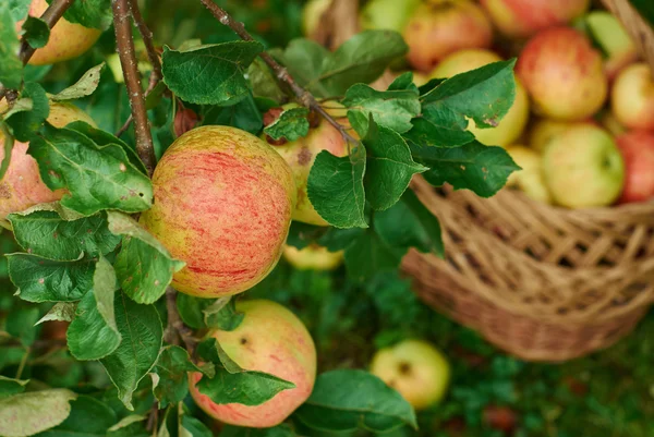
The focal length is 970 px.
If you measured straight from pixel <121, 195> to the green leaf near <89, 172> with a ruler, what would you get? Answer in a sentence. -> The straight-line distance between pixel <121, 195> and the green leaf near <89, 172> is 16 millimetres.
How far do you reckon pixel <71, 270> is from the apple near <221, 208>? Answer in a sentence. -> A straight line from pixel <71, 270> to the apple near <221, 208> would be 67 millimetres long.
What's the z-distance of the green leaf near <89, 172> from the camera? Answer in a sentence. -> From the lens, the green leaf near <89, 172> is about 375 millimetres away.
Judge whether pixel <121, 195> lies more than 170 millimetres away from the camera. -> yes
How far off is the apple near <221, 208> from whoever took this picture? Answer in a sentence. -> The apple near <221, 208> appears at a camera distance of 402 millimetres.
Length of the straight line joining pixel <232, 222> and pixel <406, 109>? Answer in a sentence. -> Pixel <232, 222> and pixel <406, 109> sit about 98 millimetres from each other.
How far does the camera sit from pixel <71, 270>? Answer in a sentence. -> The distance between the lens and pixel <71, 270> is 402 millimetres.
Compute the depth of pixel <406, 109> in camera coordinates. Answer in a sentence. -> Along the camera's viewing axis, pixel <406, 109> is 441 millimetres out.
